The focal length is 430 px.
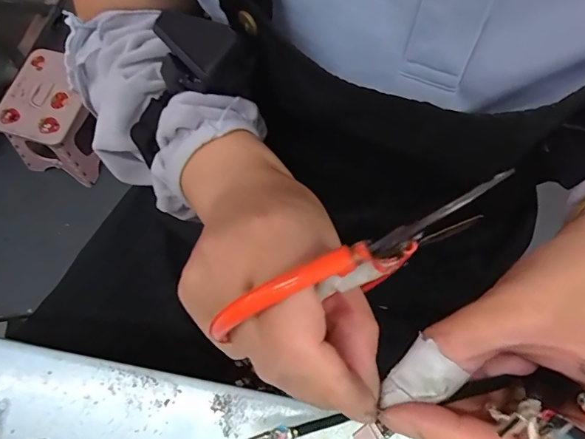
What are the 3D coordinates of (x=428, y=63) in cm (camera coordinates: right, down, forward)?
(6.6, -7.6, 21.5)

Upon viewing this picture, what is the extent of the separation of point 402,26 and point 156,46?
5.39 inches

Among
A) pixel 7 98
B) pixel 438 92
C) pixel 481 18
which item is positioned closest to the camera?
pixel 481 18

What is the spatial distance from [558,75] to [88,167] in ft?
3.299

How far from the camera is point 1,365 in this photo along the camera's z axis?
0.657 feet

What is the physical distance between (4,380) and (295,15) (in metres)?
0.228

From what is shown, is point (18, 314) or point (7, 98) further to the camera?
point (18, 314)

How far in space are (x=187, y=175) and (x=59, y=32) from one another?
4.121ft

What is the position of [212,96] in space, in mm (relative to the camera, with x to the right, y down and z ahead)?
(-43, -66, 226)

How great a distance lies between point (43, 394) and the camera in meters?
0.197

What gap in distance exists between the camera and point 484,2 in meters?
0.192

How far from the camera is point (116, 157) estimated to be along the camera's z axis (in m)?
0.273

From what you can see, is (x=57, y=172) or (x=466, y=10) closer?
(x=466, y=10)

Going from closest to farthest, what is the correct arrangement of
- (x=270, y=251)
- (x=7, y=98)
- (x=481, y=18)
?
(x=270, y=251) → (x=481, y=18) → (x=7, y=98)

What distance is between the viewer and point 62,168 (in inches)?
39.42

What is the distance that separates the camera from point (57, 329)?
0.405m

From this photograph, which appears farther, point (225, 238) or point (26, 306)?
point (26, 306)

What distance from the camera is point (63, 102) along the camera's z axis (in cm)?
88.5

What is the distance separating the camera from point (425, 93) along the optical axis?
0.731ft

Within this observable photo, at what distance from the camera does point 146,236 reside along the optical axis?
1.378 ft

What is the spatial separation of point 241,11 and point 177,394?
0.631ft

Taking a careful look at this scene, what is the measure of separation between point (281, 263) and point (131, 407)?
0.394ft

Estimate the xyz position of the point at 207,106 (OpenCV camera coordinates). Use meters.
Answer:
(-0.045, -0.060, 0.221)
